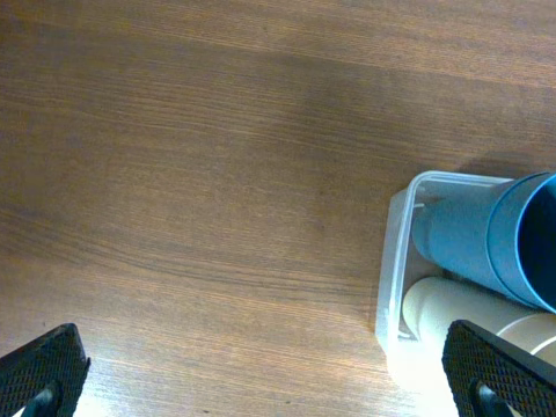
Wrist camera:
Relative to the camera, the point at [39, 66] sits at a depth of four hundred thirty millimetres.
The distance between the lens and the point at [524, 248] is three hundred one millimetres.
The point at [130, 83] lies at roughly four hundred twenty-eight millimetres from the camera.
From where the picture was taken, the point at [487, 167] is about four hundred nineteen millimetres away.
